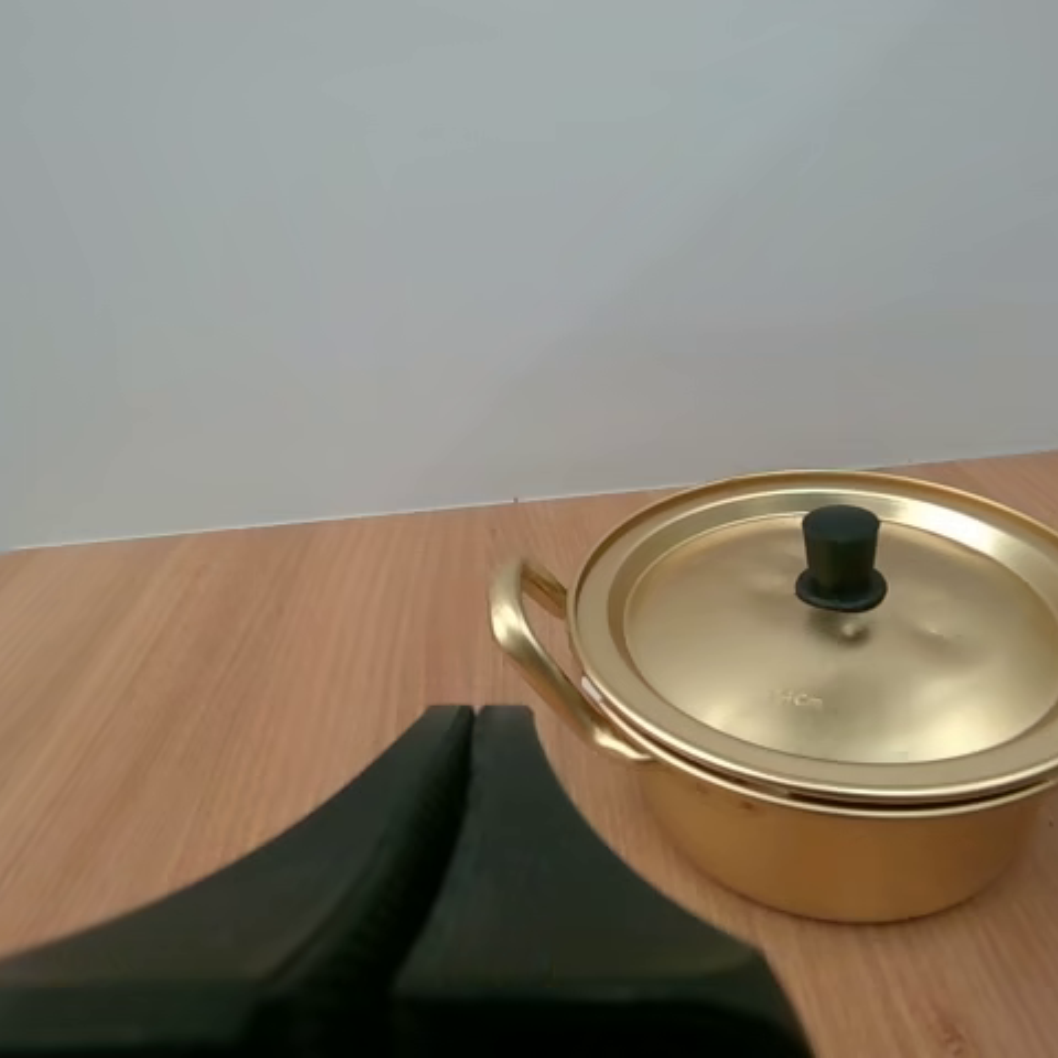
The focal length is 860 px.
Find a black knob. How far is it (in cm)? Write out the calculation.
Pixel: (843, 583)
Endpoints: (841, 505), (841, 611)
Size in pixels = 611 − 505 = 106 px
Real size ≈ 3.2 cm
Distance from the camera = focal length × real size / size in pixels = 860 × 3.2 / 106 = 26.0 cm
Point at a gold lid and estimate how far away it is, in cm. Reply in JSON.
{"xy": [992, 671], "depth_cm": 23.7}
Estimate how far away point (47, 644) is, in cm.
41.4
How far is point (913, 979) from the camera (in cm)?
23.4
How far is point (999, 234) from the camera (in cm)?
44.5
